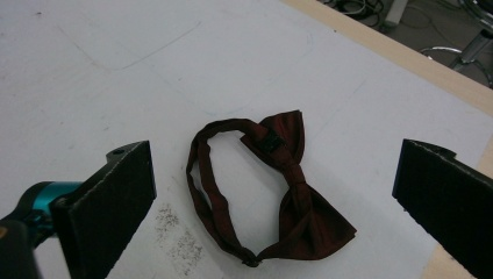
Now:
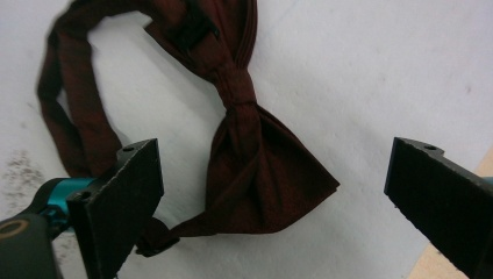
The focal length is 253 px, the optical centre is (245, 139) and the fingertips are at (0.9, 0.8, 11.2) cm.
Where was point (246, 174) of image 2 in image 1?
[303, 222]
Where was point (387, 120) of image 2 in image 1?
[382, 196]
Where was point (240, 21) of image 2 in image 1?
[295, 139]
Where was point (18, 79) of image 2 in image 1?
[168, 163]
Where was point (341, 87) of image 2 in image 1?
[352, 177]
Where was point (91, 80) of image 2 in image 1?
[209, 165]
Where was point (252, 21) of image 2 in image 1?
[302, 139]
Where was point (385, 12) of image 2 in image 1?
[374, 135]
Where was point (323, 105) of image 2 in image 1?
[343, 186]
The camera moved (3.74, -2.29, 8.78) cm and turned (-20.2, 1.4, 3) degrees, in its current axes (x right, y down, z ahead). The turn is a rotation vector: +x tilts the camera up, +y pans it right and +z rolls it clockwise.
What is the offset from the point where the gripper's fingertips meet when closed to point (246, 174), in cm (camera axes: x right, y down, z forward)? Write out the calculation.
In image 1: (303, 222)
Lens distortion: small
Corrected for the turn = (303, 222) rotated by (20.2, -1.4, -3) degrees = (296, 127)
Disparity in x = 296 - 246 = 50 px
Pixels from centre = 296 - 245 = 51 px
Depth = (focal length * move right - pixels from centre * move ahead) / disparity = (253 * 3.74 - 51 * 8.78) / 50 = (946.22 - 447.78) / 50 = 498.44 / 50 = 10.0 cm
Right of the camera = (x - centre x) * depth / focal length = (246 - 245) * 10.0 / 253 = 0.0 cm
Down from the camera = (y - centre y) * depth / focal length = (174 - 139) * 10.0 / 253 = 1.4 cm
From the fingertips = (right, down, depth) - fingertips = (0.0, 1.4, 10.0) - (0.9, 0.8, 11.2) = (-0.9, 0.6, -1.2) cm
Would the fingertips close on that exact spot? yes
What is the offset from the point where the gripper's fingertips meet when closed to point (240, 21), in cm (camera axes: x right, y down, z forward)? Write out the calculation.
In image 1: (295, 139)
Lens distortion: small
Corrected for the turn = (295, 139) rotated by (20.2, -1.4, -3) degrees = (289, 43)
Disparity in x = 289 - 240 = 49 px
Pixels from centre = 289 - 245 = 44 px
Depth = (focal length * move right - pixels from centre * move ahead) / disparity = (253 * 3.74 - 44 * 8.78) / 49 = (946.22 - 386.32) / 49 = 559.9 / 49 = 11.4 cm
Right of the camera = (x - centre x) * depth / focal length = (240 - 245) * 11.4 / 253 = -0.2 cm
Down from the camera = (y - centre y) * depth / focal length = (21 - 139) * 11.4 / 253 = -5.3 cm
From the fingertips = (right, down, depth) - fingertips = (-0.2, -5.3, 11.4) - (0.9, 0.8, 11.2) = (-1.1, -6.1, 0.2) cm
Would the fingertips close on that exact spot? no
